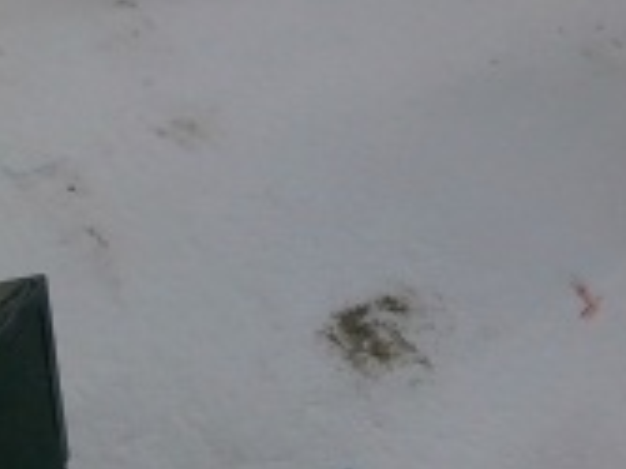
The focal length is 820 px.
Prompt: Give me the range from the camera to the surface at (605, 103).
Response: 252 mm

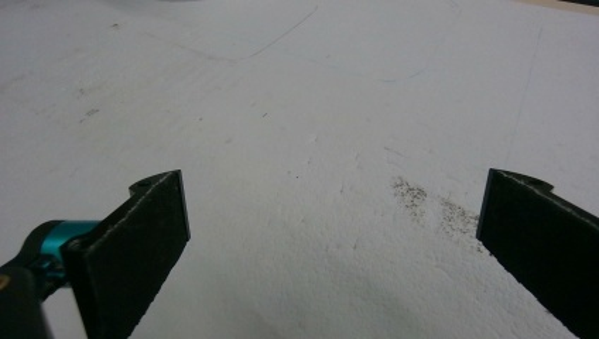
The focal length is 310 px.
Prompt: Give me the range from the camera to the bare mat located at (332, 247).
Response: 148 mm

